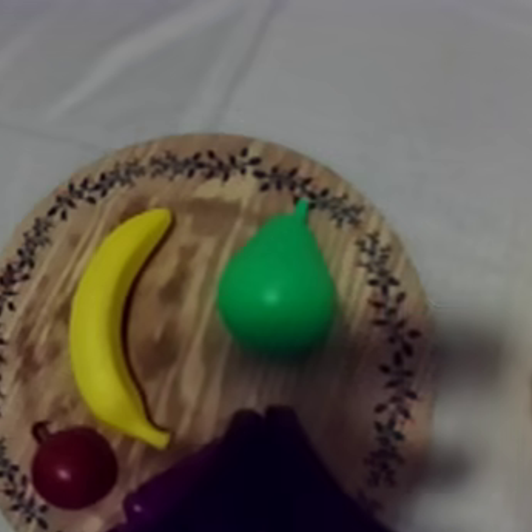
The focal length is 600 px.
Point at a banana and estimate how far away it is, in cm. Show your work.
Position in the image: (108, 387)
Opposite edges: (119, 429), (120, 225)
Span in the image = sqrt((120 - 119)^2 + (429 - 225)^2) = 204 px
True span ≈ 12.2 cm
Distance = focal length * true span / span in the image = 600 * 12.2 / 204 = 35.9 cm
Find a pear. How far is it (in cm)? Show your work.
Position in the image: (276, 292)
Opposite edges: (256, 235), (294, 357)
Span in the image = sqrt((294 - 256)^2 + (357 - 235)^2) = 128 px
True span ≈ 7.0 cm
Distance = focal length * true span / span in the image = 600 * 7.0 / 128 = 32.8 cm
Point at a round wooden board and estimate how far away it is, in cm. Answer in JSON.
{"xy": [227, 179], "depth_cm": 38.0}
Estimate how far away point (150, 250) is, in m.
0.380
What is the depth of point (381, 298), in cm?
34.5
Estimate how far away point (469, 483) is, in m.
0.322
